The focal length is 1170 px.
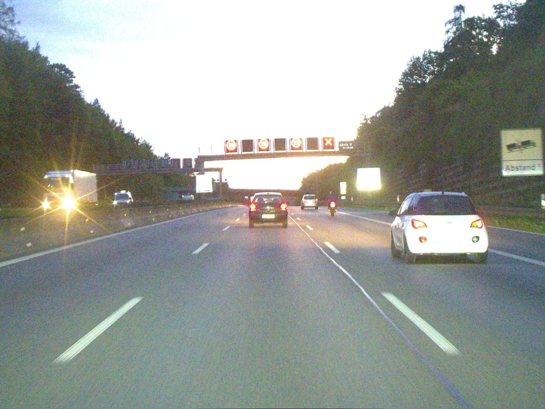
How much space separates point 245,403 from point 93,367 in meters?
2.09

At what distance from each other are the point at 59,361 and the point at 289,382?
232 centimetres

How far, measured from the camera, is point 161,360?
10.5 meters

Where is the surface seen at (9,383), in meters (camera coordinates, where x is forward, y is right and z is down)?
(9.18, -2.06, 1.39)

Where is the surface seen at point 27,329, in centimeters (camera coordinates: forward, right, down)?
(1270, -266, 135)

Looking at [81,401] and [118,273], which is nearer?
[81,401]

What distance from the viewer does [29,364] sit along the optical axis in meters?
10.2

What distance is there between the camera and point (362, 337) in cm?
1179

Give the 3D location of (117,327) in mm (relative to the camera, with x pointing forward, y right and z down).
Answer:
(12781, -1697, 1331)

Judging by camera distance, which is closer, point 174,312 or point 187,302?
point 174,312

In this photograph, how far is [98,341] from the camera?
11705 millimetres

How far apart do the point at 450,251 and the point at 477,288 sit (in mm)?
4654

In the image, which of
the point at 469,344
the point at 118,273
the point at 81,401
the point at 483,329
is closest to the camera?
the point at 81,401

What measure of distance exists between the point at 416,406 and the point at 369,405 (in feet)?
1.09

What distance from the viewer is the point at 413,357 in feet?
34.4

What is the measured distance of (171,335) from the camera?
39.7ft

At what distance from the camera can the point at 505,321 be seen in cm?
1333

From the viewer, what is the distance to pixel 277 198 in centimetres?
4649

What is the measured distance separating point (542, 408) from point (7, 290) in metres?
11.4

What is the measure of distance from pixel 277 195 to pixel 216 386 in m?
37.7

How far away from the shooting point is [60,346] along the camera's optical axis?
11395 millimetres

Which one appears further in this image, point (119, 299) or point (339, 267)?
point (339, 267)

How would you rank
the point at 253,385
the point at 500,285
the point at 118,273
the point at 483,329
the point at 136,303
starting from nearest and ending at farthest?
the point at 253,385 → the point at 483,329 → the point at 136,303 → the point at 500,285 → the point at 118,273
